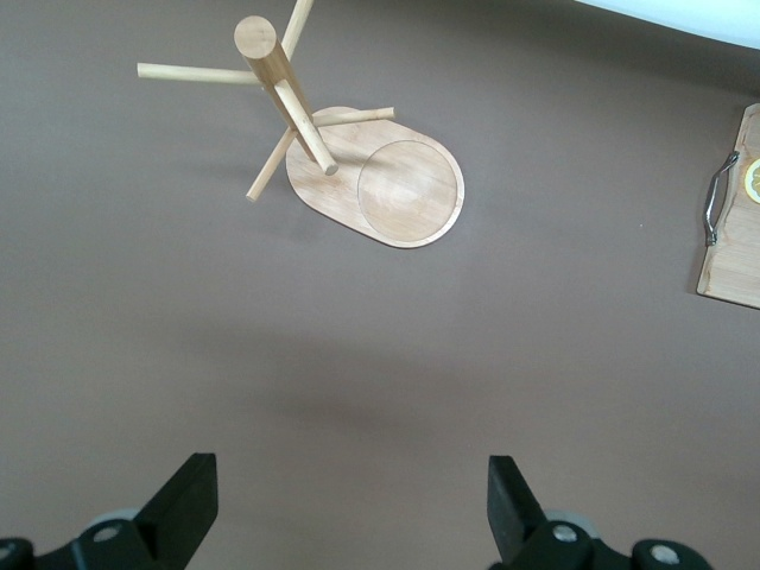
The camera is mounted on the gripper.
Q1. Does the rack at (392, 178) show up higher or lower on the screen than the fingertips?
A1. higher

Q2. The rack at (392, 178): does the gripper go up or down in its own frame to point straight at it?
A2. up

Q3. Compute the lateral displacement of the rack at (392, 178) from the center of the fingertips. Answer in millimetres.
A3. 20 mm to the right

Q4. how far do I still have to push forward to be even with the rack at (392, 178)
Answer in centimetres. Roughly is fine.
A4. about 40 cm

